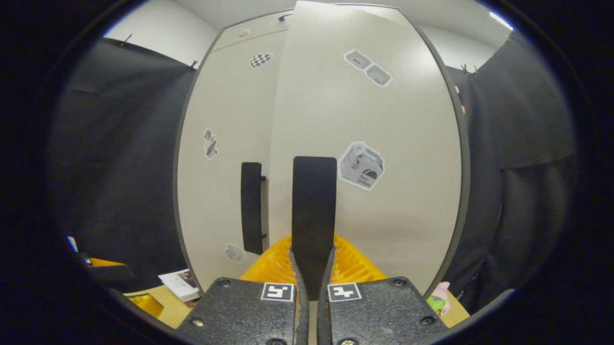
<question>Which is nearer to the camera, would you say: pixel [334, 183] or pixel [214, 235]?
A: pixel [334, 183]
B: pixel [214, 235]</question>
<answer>A</answer>
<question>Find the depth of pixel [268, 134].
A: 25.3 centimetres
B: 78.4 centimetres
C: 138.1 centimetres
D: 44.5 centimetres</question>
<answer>A</answer>
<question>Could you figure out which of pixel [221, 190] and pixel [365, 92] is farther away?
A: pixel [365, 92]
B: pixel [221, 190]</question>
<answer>B</answer>
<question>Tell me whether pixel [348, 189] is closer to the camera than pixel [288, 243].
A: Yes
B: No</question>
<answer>B</answer>
